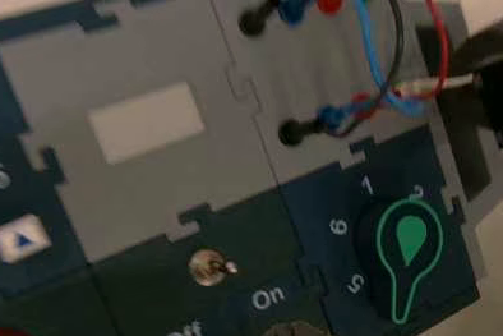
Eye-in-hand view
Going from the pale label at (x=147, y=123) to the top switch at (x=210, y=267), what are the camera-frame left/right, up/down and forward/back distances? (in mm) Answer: right: 28, down: 66 and forward: 12
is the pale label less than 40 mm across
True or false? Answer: true
